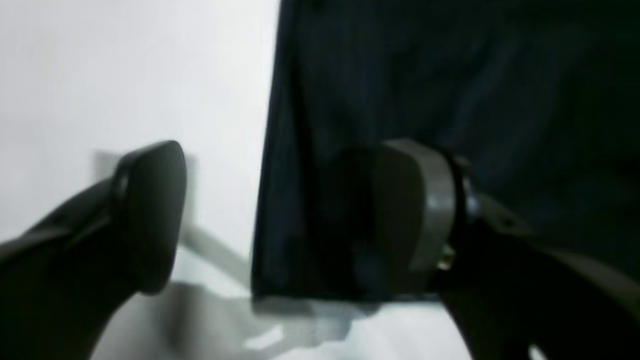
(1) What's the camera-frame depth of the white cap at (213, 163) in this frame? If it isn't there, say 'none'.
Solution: none
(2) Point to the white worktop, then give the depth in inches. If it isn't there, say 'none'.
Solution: (29, 71), 5.5 in
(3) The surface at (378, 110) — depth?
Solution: 6.4 in
